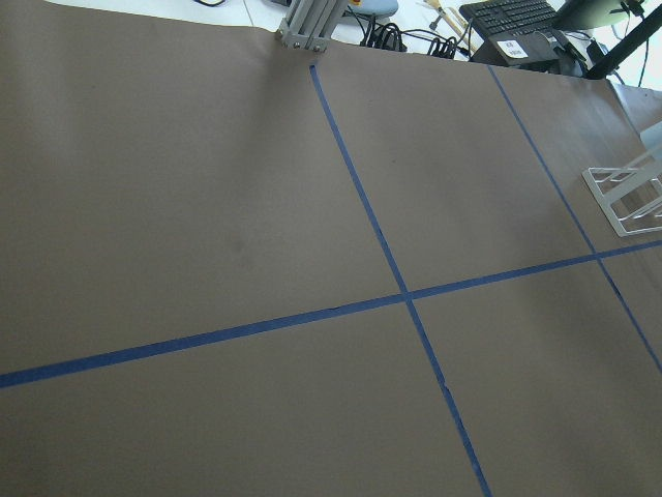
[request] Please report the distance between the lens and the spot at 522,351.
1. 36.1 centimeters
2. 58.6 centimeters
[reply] 2
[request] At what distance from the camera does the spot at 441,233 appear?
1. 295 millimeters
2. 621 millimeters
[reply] 2
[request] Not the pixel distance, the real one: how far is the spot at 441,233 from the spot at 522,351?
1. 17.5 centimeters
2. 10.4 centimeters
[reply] 1
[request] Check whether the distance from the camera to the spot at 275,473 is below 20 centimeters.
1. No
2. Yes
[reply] 1
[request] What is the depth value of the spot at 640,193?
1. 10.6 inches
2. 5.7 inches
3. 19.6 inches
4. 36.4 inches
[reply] 4
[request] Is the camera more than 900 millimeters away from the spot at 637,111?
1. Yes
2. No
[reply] 1
